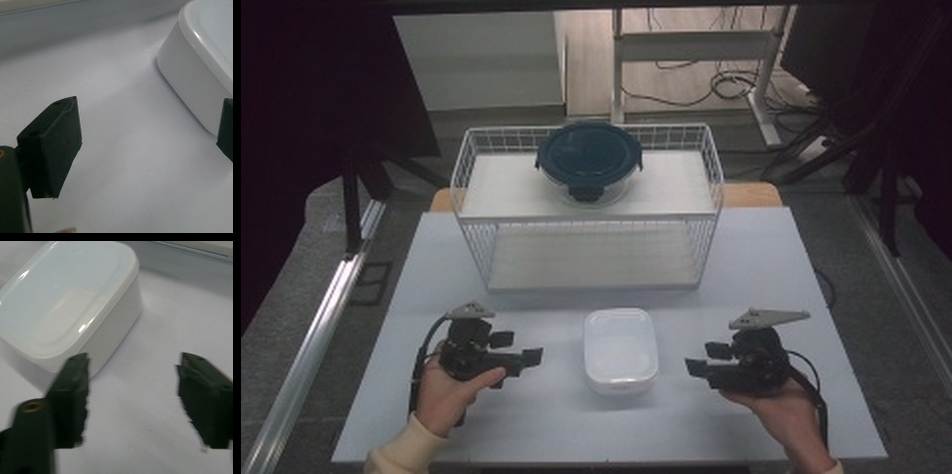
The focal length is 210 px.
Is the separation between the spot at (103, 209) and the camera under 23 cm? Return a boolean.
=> True
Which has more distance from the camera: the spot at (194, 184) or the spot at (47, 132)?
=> spot at (194, 184)
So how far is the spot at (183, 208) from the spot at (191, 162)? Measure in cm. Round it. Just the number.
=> 4
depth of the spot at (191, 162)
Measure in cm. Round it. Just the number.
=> 18
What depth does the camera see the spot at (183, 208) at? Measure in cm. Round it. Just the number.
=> 16
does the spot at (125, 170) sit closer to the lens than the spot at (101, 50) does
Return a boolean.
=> True
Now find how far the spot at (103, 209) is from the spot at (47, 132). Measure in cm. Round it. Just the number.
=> 9
